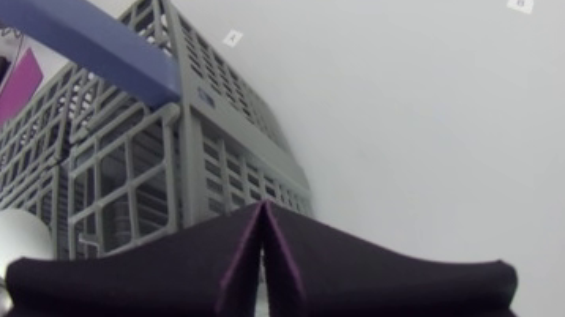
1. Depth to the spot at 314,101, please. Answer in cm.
Approx. 24 centimeters
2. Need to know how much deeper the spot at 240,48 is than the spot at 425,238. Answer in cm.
Approx. 12 centimeters
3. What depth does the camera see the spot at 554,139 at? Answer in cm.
Approx. 15 centimeters
